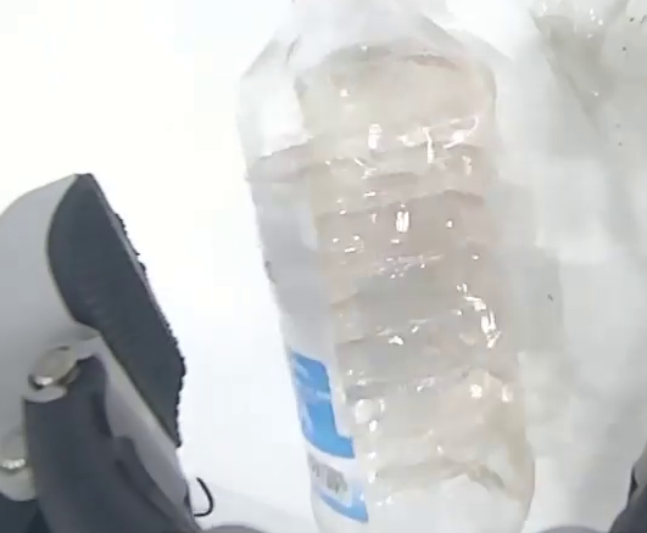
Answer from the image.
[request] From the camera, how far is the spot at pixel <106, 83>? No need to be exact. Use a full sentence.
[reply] The distance from the camera to the spot at pixel <106, 83> is 0.21 m.
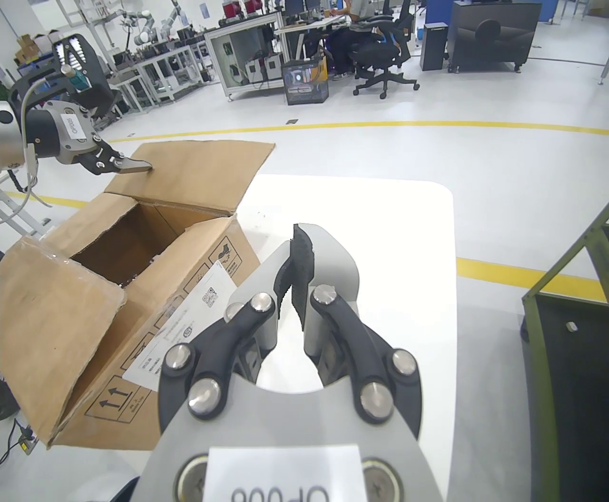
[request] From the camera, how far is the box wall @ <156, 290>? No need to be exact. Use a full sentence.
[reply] The distance from the camera to the box wall @ <156, 290> is 0.22 m.
